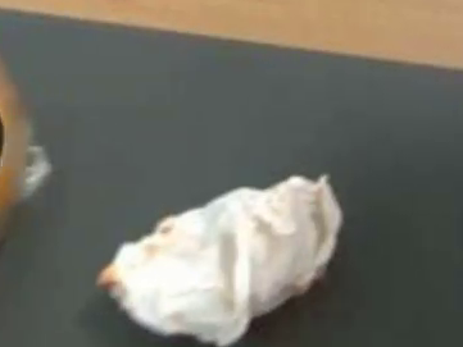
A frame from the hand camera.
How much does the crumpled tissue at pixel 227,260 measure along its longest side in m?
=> 0.078
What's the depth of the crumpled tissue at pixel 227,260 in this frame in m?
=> 0.196
